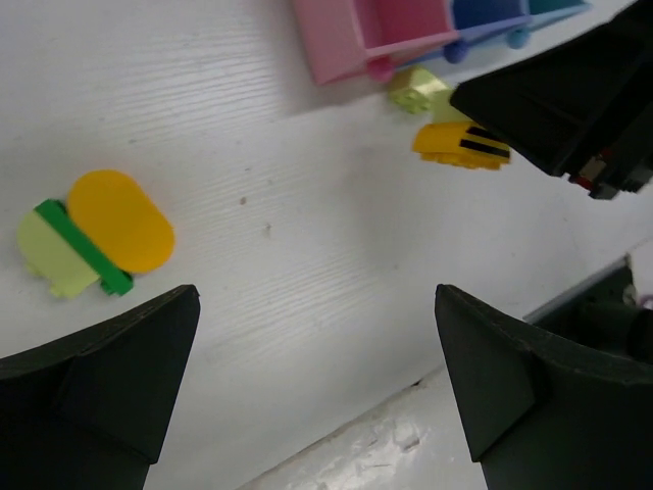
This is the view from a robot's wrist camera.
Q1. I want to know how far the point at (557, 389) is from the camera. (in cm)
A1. 7.1 centimetres

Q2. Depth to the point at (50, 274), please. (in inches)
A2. 8.3 inches

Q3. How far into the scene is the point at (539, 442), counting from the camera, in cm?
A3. 7.7 centimetres

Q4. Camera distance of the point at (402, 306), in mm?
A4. 357 millimetres

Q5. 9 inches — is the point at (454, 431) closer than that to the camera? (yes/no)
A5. No

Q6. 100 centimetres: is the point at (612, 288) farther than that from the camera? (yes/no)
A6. No

